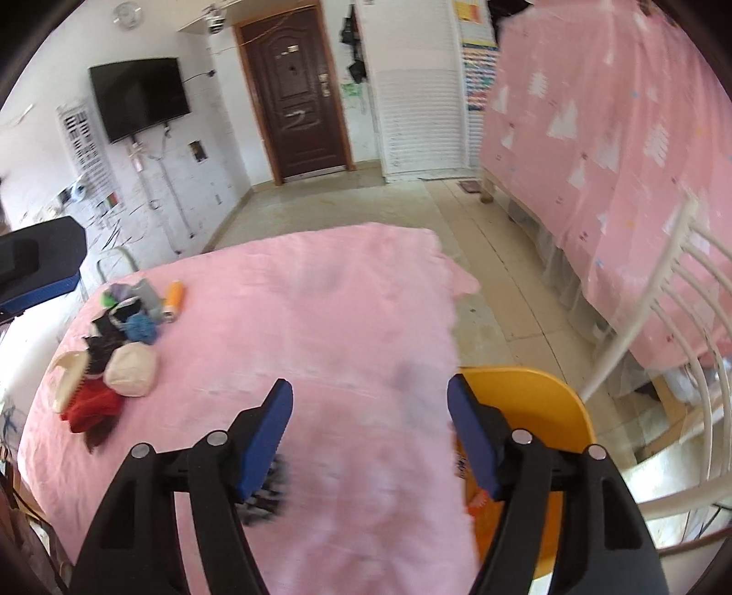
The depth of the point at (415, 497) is 0.11 m.
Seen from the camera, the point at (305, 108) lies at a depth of 2.29 m.
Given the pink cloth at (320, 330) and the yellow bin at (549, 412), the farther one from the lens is the yellow bin.
